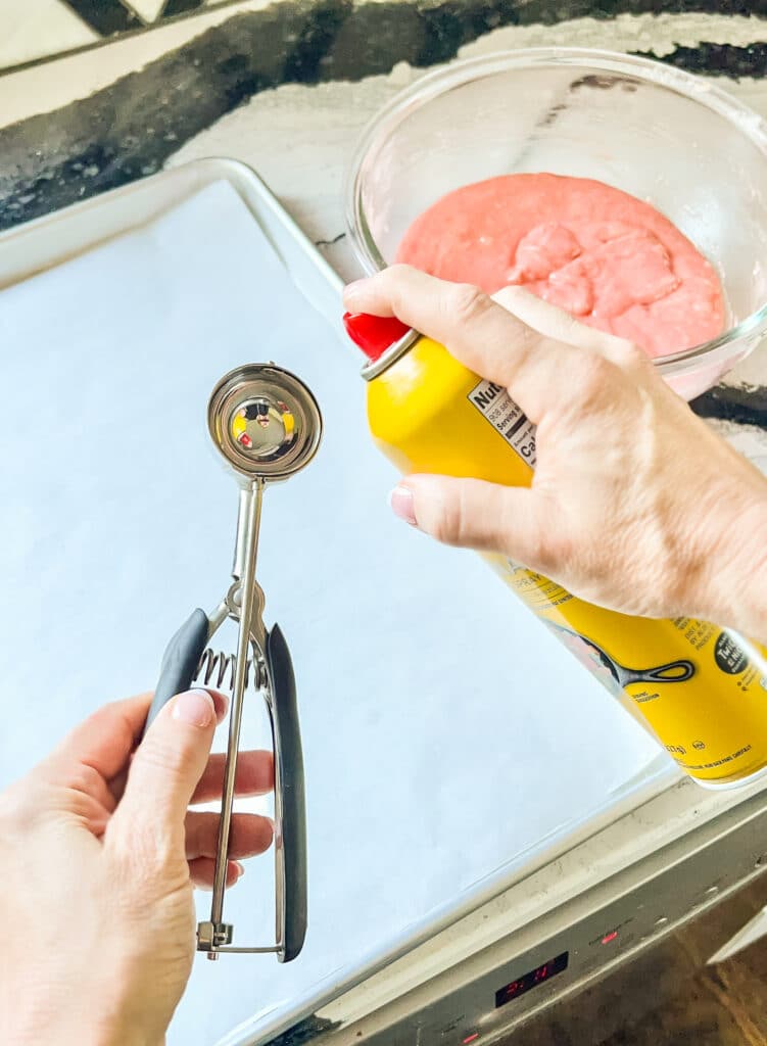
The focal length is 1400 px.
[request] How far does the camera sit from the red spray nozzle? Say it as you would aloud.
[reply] Twenty inches
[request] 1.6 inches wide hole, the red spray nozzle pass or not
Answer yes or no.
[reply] Yes
